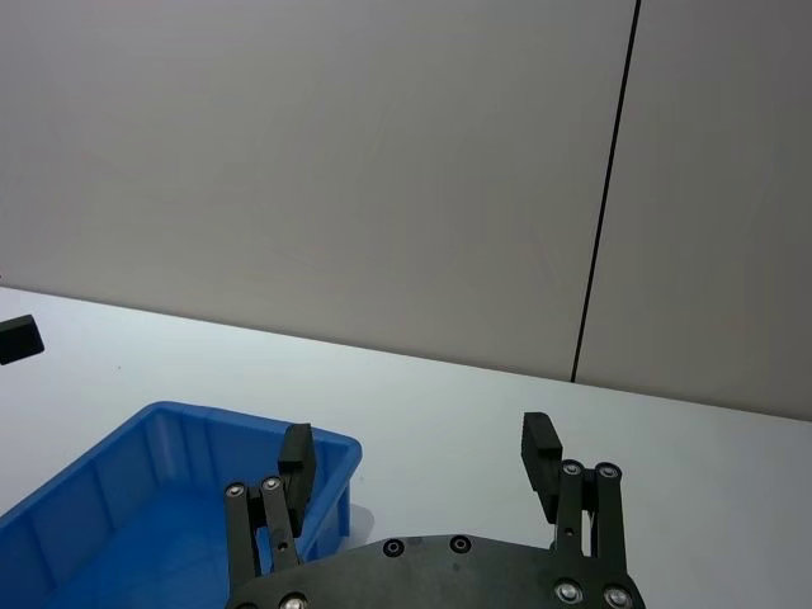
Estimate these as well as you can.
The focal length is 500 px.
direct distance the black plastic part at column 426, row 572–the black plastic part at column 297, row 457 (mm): 61
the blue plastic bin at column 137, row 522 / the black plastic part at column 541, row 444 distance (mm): 348
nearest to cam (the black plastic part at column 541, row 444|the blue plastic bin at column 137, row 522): black plastic part
